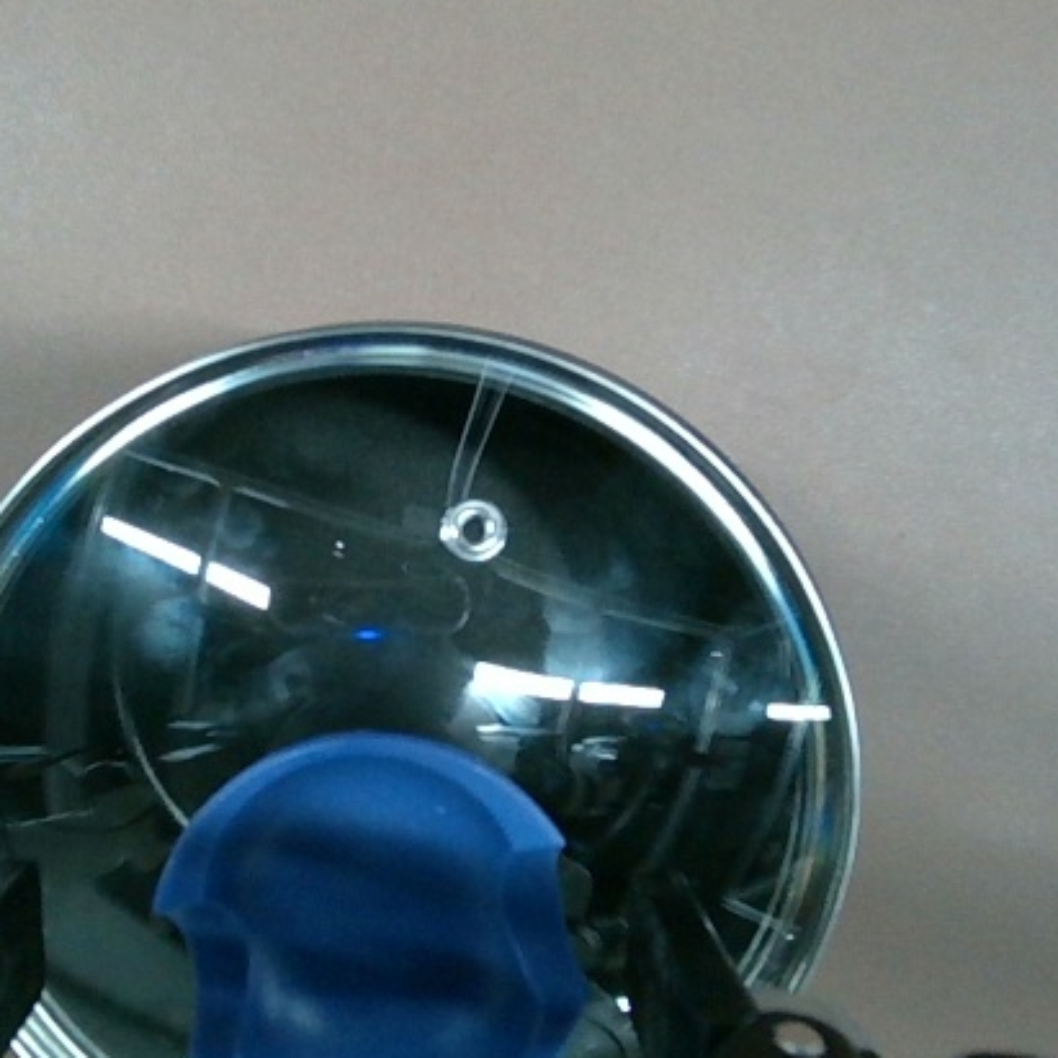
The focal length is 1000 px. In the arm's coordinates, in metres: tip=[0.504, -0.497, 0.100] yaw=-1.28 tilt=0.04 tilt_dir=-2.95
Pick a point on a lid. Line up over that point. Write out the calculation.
Lid: at (343, 544)
Going straight down, the gripper lands at: (336, 926)
Gap right in the picture: about 0.000 m
Gap up in the picture: about 0.059 m
Picture right, in the arm's axes = (cos(yaw), sin(yaw)) = (cos(-1.28), sin(-1.28)) = (0.287, -0.958)
Picture up, in the arm's axes = (-sin(yaw), cos(yaw)) = (0.958, 0.287)
Move = gap right * picture right + gap up * picture up = 0.000 * (0.287, -0.958) + 0.059 * (0.958, 0.287) = (0.057, 0.017) m
Goal = tip + move = (0.504, -0.497) + (0.057, 0.017) = (0.561, -0.480) m
Length of the move = sqrt(0.057^2 + 0.017^2) = 0.059 m
Lined up before the move (within 0.02 m)? 0.059 >= 0.02, so no
